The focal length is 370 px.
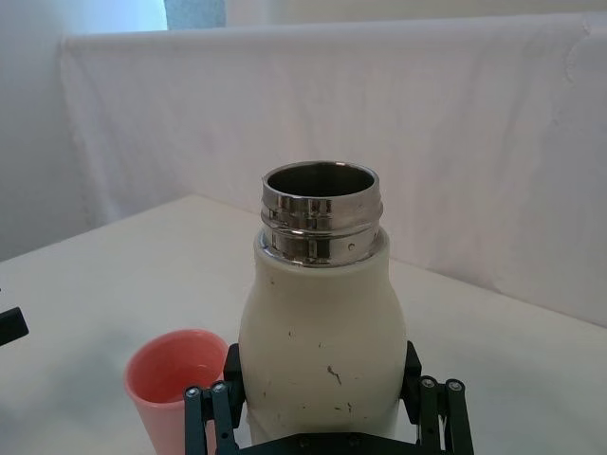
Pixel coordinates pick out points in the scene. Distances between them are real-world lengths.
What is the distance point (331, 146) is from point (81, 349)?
379mm

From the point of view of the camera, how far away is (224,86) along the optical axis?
58.4 centimetres

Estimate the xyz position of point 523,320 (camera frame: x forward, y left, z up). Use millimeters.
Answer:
(413, -242, -98)

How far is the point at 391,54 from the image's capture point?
41.9 cm

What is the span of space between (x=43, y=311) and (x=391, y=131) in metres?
0.461

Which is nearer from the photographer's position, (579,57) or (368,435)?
(368,435)

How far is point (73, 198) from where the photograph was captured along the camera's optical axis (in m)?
0.929

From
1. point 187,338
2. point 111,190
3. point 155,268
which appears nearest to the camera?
point 187,338

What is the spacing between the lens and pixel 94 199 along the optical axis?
948mm

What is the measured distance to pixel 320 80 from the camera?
48.3cm

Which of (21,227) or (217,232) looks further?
(21,227)

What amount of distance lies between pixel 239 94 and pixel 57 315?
15.24 inches

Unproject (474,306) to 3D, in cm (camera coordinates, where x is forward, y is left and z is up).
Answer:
(43.6, -19.8, -8.6)

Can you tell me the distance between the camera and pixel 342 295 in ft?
0.395

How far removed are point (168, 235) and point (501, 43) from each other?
51.5 cm

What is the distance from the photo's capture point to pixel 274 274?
0.401 feet

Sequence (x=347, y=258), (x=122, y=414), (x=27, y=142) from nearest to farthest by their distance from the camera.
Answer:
(x=347, y=258) < (x=122, y=414) < (x=27, y=142)

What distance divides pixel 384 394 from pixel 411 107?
0.366m

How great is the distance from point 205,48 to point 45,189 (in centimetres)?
57.6

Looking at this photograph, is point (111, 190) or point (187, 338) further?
point (111, 190)

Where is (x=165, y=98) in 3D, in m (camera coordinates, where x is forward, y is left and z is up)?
(0.673, 0.255, 0.246)

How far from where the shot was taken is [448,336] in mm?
391

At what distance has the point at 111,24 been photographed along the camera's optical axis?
2.905ft
